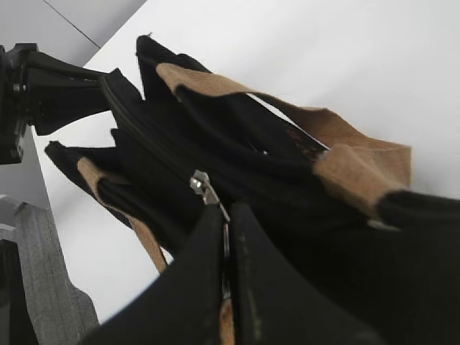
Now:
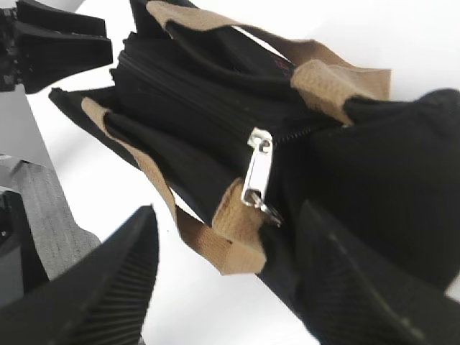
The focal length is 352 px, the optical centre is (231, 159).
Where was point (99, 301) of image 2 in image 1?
on the gripper
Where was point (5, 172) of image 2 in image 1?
[11, 210]
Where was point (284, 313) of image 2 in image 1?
out of view
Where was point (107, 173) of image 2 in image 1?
[106, 225]
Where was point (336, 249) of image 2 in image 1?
on the gripper
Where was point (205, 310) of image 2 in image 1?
out of view
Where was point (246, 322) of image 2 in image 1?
out of view
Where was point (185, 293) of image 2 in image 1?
out of view
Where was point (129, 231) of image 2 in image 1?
on the gripper
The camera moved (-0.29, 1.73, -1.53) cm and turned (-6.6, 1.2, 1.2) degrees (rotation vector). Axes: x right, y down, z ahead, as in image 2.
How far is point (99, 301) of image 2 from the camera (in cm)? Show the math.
In image 1: it moves with the camera, so can't triangulate
Depth by eye: about 6.8 cm
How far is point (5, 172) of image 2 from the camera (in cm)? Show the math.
In image 1: (11, 210)
Lens distortion: small
Without the rotation = (11, 210) rotated by (6.6, -1.2, -1.2) degrees = (4, 174)
Shift in y = 174 - 172 = 2 px, too small to triangulate
Depth by eye: about 211.8 cm
